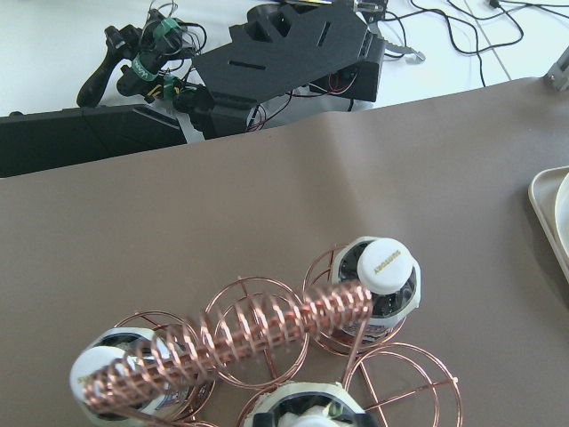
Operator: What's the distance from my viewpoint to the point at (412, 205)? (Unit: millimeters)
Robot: That's 495 mm.
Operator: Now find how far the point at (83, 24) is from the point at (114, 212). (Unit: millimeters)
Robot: The distance is about 475 mm.
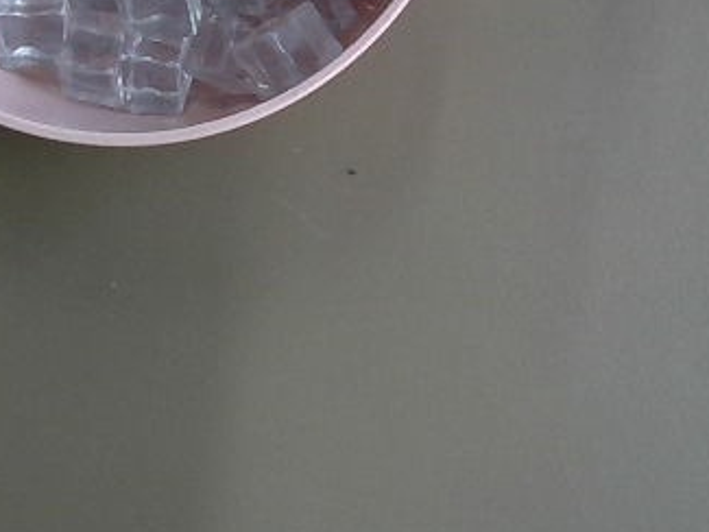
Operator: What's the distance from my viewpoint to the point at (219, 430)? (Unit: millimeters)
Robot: That's 384 mm.
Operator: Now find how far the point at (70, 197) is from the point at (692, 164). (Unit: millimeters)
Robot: The distance is about 235 mm.
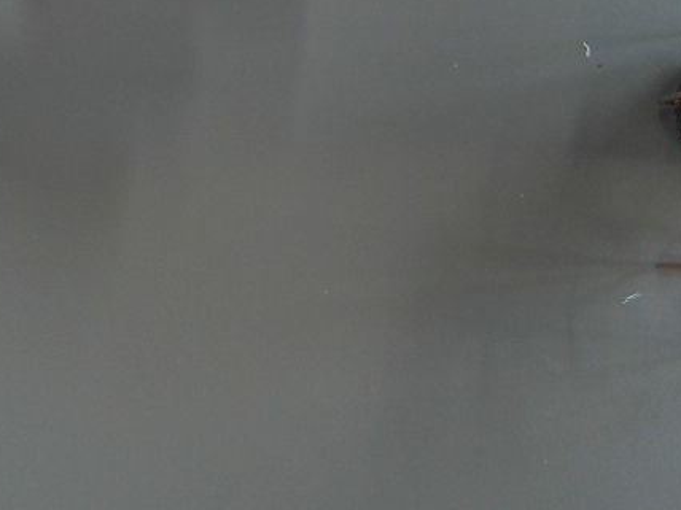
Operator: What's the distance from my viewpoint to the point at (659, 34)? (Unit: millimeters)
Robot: That's 416 mm.
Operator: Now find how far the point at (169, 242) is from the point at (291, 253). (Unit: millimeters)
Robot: The distance is about 65 mm.
